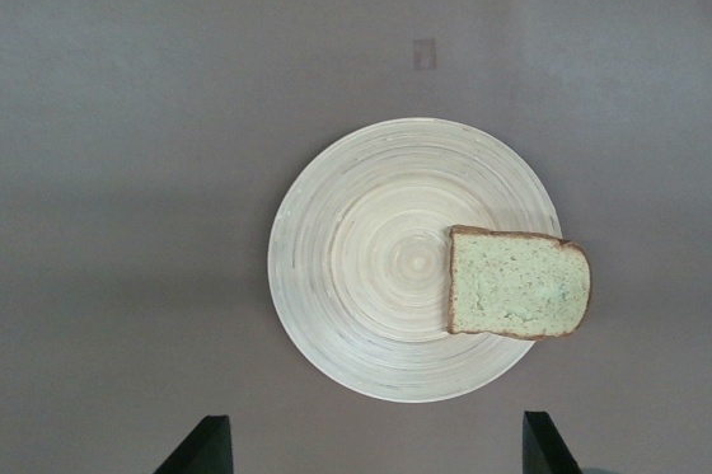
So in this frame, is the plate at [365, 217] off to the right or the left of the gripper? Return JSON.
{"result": "left"}
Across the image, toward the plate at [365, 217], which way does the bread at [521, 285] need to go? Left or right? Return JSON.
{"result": "left"}
